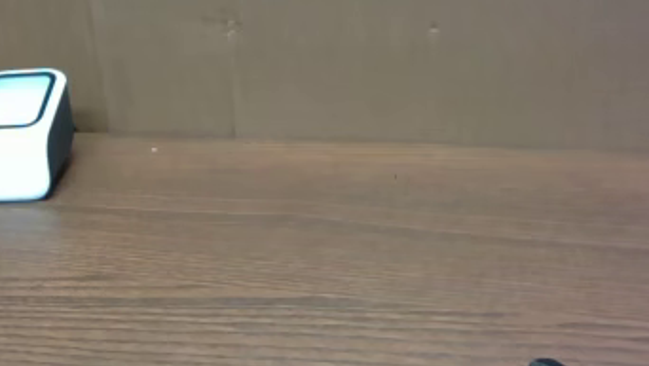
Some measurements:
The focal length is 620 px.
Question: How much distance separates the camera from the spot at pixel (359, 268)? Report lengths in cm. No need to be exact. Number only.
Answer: 44

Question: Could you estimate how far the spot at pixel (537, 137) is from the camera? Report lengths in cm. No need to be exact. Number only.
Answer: 62

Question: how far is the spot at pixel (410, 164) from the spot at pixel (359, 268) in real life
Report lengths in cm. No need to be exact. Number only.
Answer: 18

